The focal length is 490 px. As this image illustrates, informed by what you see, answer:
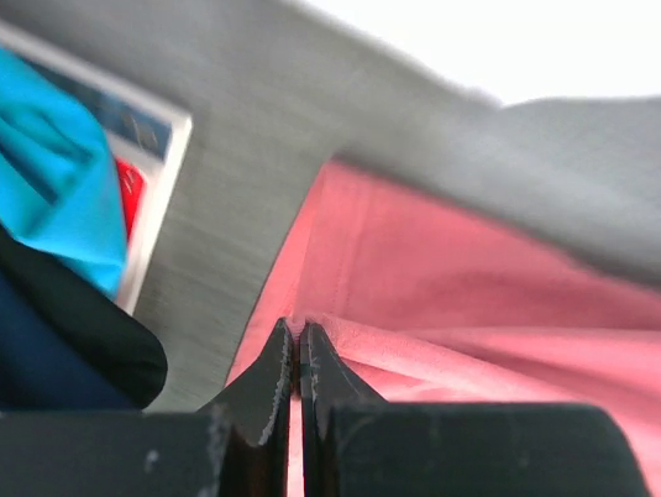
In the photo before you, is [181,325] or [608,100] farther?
[181,325]

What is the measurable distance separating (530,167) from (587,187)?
0.026 m

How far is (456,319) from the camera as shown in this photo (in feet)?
0.771

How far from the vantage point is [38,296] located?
18.7cm

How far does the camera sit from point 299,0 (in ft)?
0.654

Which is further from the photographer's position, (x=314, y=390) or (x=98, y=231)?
(x=98, y=231)

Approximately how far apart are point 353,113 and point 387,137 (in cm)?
1.8

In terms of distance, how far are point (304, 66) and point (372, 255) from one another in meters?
0.090

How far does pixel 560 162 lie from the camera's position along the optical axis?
0.213 meters

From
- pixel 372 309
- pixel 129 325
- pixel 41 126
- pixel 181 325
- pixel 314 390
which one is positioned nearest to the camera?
pixel 314 390

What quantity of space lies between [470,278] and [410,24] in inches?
4.53

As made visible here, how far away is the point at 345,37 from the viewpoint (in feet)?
0.666

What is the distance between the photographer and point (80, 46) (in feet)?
0.710

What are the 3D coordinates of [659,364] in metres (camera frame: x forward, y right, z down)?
(0.236, 0.158, 0.056)

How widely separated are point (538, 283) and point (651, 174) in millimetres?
64

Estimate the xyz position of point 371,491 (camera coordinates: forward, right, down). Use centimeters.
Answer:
(3.1, 0.3, 1.6)

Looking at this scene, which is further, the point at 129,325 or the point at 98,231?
the point at 129,325

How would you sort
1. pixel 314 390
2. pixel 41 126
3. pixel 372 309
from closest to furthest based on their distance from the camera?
pixel 314 390
pixel 41 126
pixel 372 309

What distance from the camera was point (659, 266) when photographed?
22.6 cm

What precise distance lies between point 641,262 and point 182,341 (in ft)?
0.790

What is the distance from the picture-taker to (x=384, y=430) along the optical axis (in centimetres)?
3.3

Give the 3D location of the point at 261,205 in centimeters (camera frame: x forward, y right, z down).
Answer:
(23.8, -3.4, -2.1)

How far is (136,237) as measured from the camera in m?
0.216
